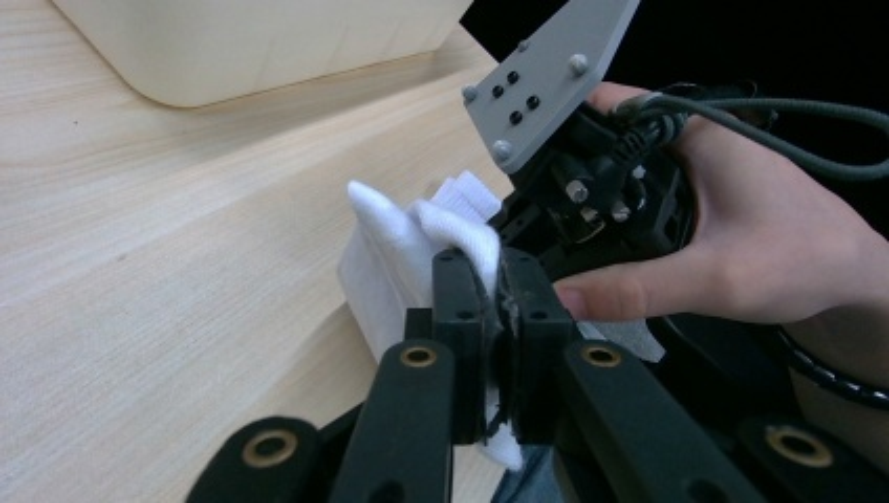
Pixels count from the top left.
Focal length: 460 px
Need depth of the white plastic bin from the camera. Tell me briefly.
Estimated at 207 millimetres.

